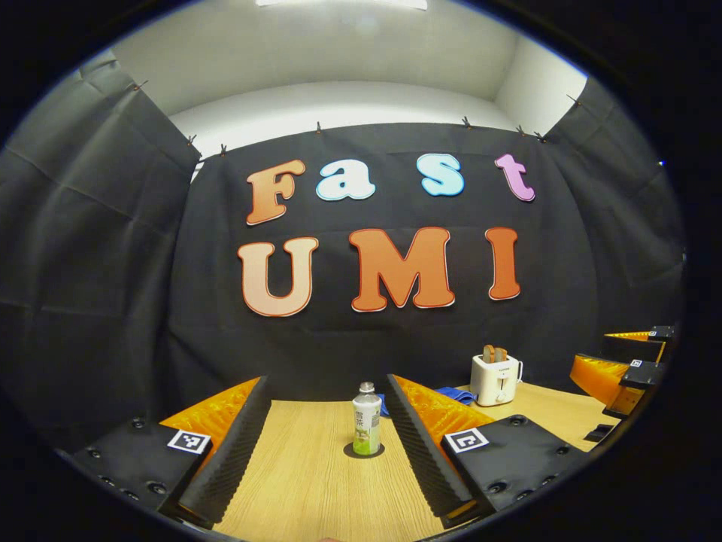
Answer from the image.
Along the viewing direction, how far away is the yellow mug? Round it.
I can't answer that: there isn't a yellow mug in the photo.
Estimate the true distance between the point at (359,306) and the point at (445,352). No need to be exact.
Around 352 millimetres, point to point.
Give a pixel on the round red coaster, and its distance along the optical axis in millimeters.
No round red coaster in view, so I can't say.
